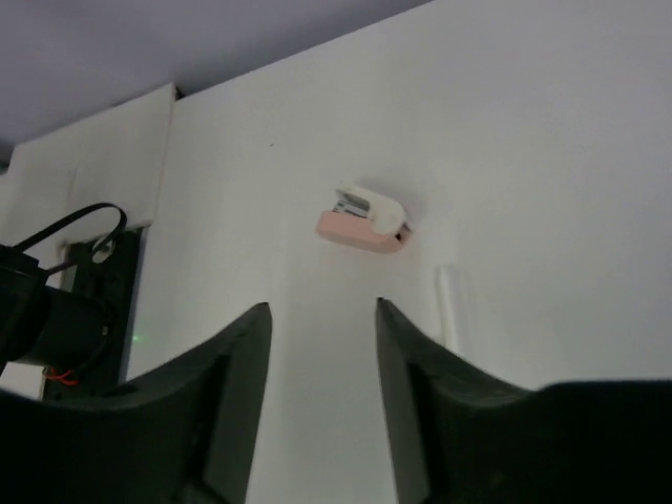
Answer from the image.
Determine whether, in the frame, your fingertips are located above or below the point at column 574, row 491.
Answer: Above.
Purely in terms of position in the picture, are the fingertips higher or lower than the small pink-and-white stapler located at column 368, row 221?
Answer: Lower.
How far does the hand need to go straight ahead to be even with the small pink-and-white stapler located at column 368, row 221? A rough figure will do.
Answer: 12 centimeters.
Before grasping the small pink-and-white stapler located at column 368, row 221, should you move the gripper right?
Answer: Yes.
